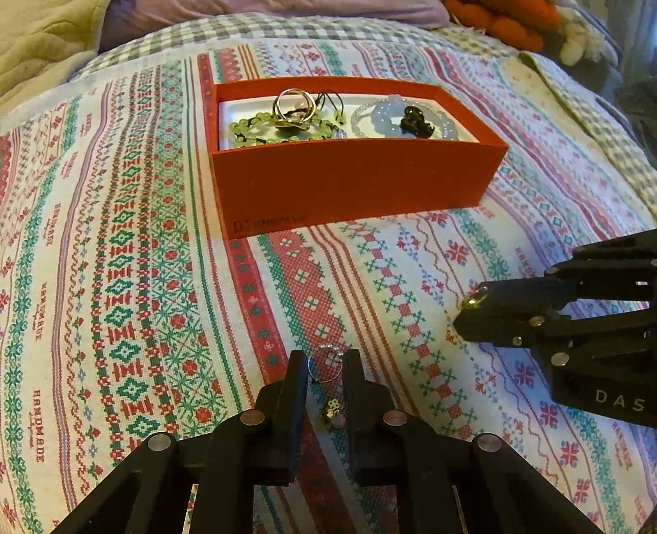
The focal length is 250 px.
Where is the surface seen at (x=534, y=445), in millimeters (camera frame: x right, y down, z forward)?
(109, 90, 107)

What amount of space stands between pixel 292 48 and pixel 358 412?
0.394 meters

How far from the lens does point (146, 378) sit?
0.363 ft

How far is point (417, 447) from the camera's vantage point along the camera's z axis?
62 mm

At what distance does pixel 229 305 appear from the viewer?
13.7cm

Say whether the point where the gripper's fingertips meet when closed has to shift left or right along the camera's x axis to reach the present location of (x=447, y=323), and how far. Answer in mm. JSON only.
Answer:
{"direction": "right", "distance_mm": 63}

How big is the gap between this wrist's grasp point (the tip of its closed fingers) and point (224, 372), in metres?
0.048

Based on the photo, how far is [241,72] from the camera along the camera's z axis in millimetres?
265

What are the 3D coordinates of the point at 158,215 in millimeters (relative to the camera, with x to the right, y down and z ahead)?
(-108, -37, 161)

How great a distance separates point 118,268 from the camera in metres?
0.137

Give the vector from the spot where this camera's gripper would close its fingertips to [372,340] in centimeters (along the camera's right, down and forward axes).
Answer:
(2.1, -0.4, 0.5)

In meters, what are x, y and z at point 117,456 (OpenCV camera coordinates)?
(-0.095, 0.082, 0.087)

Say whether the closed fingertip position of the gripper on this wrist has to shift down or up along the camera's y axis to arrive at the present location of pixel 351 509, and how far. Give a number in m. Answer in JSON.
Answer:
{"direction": "down", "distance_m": 0.061}

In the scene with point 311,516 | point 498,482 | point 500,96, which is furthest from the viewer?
point 500,96

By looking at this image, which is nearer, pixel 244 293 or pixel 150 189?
pixel 244 293

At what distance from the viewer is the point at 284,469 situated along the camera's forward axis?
0.200 feet

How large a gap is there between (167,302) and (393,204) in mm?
141

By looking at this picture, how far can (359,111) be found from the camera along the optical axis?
186 millimetres

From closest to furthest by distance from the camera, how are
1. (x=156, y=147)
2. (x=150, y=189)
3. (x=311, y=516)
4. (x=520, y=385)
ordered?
(x=311, y=516) < (x=520, y=385) < (x=150, y=189) < (x=156, y=147)

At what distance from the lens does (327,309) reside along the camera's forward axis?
142 mm

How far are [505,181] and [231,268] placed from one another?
23.7 centimetres

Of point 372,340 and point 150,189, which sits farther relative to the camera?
point 150,189

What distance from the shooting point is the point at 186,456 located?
61 mm

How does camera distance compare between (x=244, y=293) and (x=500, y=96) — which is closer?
(x=244, y=293)

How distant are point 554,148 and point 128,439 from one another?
46.2 cm

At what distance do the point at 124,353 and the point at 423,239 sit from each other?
180 mm

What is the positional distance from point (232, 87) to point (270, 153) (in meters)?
0.090
